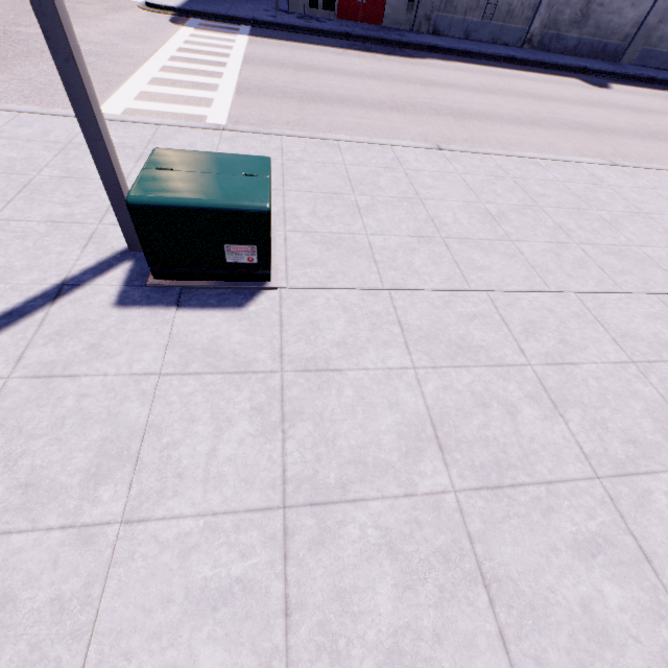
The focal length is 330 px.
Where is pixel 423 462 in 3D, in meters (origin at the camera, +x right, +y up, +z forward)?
(0.78, -1.13, 2.92)

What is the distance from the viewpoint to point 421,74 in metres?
14.6

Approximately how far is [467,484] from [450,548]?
53cm

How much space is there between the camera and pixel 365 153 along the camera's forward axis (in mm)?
7285

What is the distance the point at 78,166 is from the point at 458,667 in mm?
7682

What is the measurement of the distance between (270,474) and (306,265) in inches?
107

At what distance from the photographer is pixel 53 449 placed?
8.57ft

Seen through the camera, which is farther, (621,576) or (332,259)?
(332,259)

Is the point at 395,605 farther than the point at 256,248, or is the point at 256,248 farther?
the point at 256,248

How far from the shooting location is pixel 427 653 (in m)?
2.11

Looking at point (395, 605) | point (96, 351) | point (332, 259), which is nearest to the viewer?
point (395, 605)

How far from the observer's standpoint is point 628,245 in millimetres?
5996

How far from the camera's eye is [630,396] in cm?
371

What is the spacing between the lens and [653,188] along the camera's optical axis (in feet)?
26.5

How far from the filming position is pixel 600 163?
28.7ft

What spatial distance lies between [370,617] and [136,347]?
3.02m

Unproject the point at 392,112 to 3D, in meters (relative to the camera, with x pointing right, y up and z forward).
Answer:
(1.84, 6.94, 10.45)

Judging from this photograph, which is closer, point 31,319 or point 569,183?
point 31,319

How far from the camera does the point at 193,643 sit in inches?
79.3

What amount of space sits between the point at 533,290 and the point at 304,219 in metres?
3.55

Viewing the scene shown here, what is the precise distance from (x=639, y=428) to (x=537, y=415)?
1.10m

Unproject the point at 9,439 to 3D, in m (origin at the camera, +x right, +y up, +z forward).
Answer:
(-2.54, -0.83, 2.62)

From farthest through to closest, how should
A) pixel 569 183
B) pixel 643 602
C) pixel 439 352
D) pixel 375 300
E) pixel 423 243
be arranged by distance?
1. pixel 569 183
2. pixel 423 243
3. pixel 375 300
4. pixel 439 352
5. pixel 643 602
